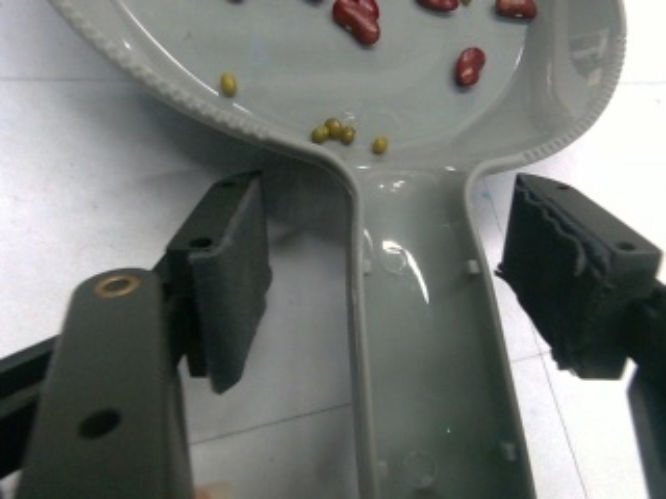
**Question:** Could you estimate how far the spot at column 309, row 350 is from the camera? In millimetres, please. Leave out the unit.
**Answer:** 111

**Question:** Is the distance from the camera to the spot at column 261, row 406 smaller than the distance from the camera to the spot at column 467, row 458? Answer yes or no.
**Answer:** No

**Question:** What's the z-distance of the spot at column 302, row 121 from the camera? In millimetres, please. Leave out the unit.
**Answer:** 116

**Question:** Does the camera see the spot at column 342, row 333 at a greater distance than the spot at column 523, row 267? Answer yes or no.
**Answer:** Yes

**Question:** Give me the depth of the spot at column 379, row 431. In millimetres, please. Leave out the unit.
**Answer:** 73

